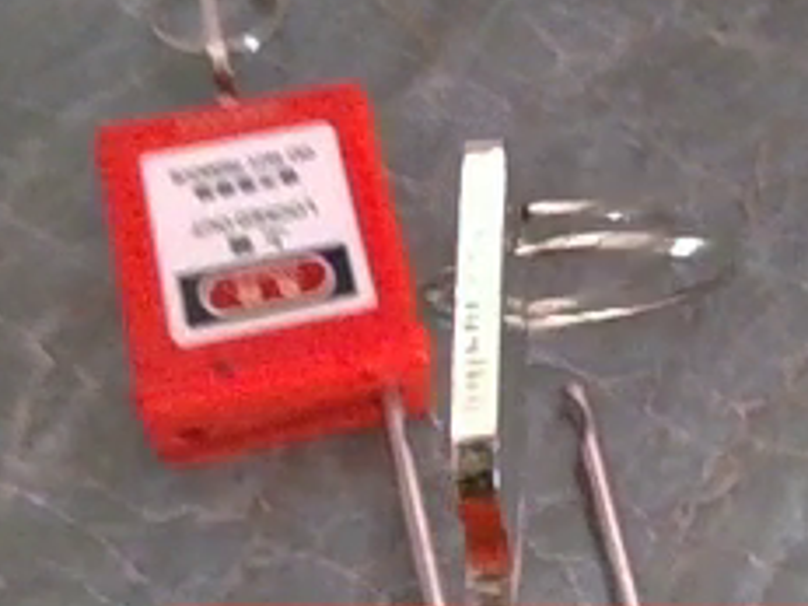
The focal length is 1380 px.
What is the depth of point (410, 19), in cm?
22.8
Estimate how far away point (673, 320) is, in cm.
20.5
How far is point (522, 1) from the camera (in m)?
0.23
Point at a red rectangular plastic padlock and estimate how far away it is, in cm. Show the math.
Location: (278, 331)
Edge pixels: (231, 102), (294, 439)
Span in pixels = √((294 - 231)² + (439 - 102)²) = 343 px
Actual span ≈ 4.8 cm
Depth = focal length · actual span / span in pixels = 1380 · 4.8 / 343 = 19.3 cm
